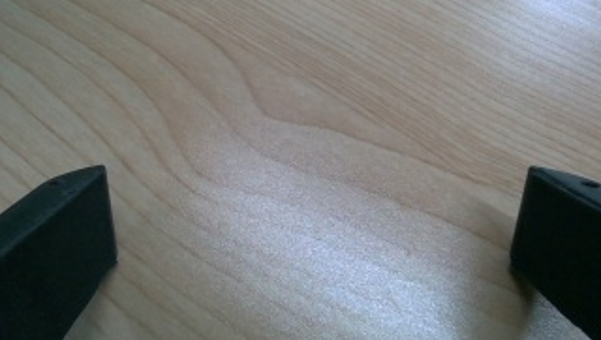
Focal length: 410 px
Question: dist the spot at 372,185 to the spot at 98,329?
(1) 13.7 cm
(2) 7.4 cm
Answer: (2)

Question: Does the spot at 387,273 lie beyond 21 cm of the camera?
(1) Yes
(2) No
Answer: (2)

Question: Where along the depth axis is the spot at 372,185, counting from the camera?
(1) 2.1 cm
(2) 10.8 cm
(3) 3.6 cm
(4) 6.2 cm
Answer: (2)

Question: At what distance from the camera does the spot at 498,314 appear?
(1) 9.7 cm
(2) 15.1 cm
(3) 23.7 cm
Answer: (1)

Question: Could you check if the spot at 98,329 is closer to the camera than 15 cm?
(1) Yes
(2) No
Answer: (1)

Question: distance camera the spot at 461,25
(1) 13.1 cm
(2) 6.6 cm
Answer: (1)

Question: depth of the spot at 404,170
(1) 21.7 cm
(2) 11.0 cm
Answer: (2)

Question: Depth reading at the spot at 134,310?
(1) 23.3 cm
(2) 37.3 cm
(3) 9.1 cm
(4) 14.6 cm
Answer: (3)

